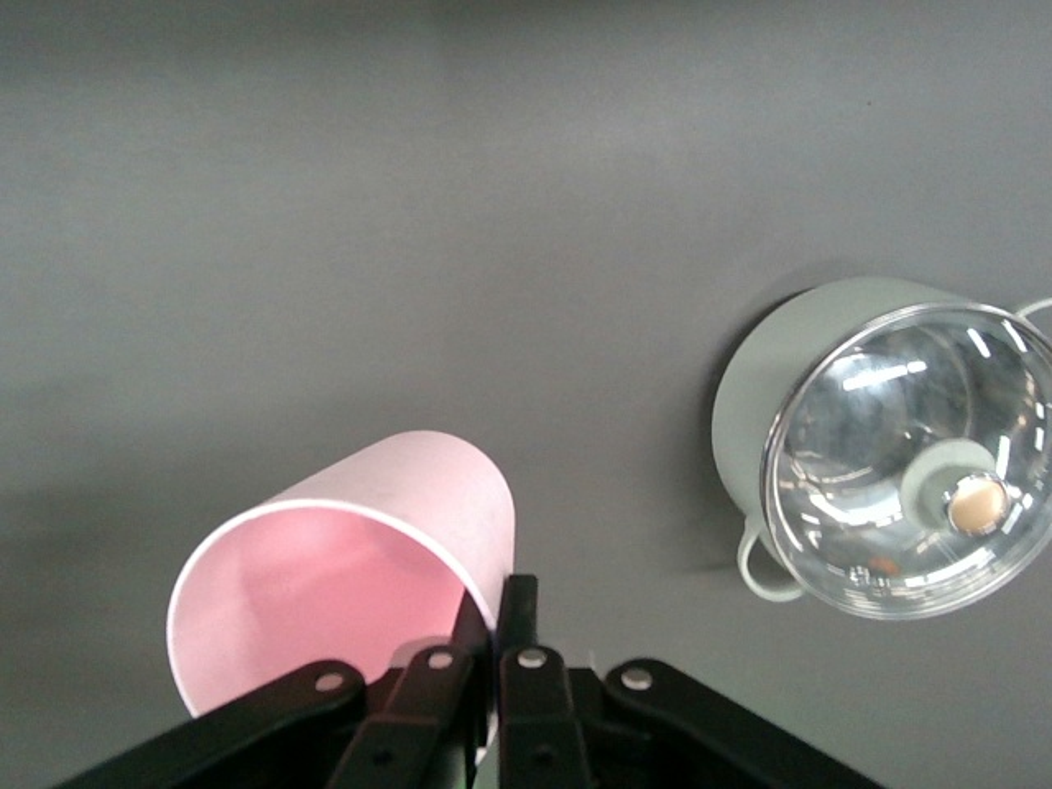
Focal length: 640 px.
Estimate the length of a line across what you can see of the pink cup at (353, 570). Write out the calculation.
Physical size ≈ 9.7 cm
Edge pixels: (168, 650), (511, 502)
Size in the image = √((511 - 168)² + (650 - 502)²) = 374 px
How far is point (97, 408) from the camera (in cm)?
55.1
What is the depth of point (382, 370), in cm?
55.5
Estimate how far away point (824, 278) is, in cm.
55.0
